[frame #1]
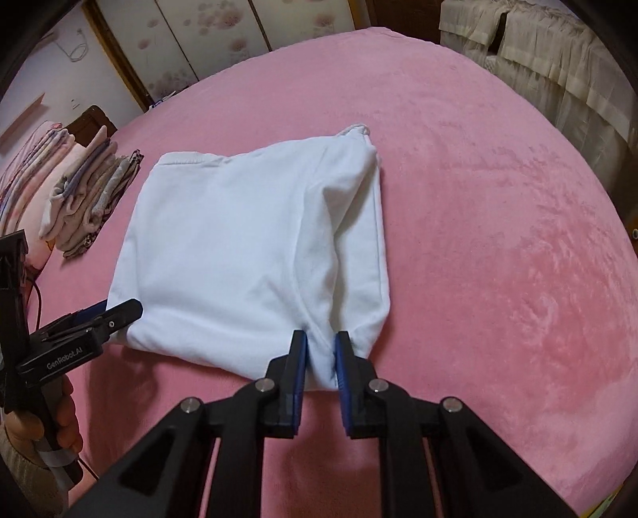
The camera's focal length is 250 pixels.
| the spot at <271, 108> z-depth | 12.7 inches |
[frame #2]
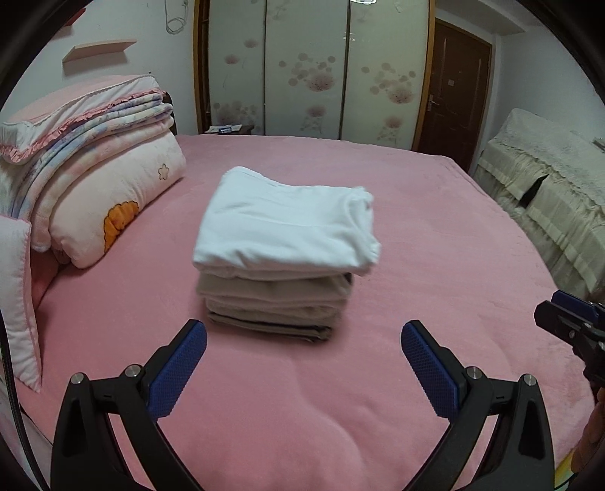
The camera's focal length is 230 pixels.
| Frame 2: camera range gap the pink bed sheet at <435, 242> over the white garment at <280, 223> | 12.2 inches |
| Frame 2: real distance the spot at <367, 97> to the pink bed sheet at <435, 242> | 67.1 inches |
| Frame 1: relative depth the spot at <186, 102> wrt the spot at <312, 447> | 23.2 inches |
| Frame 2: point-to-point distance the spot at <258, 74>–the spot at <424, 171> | 65.7 inches |
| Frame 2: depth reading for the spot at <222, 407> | 10.1 inches |
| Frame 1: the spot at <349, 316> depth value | 5.1 inches |
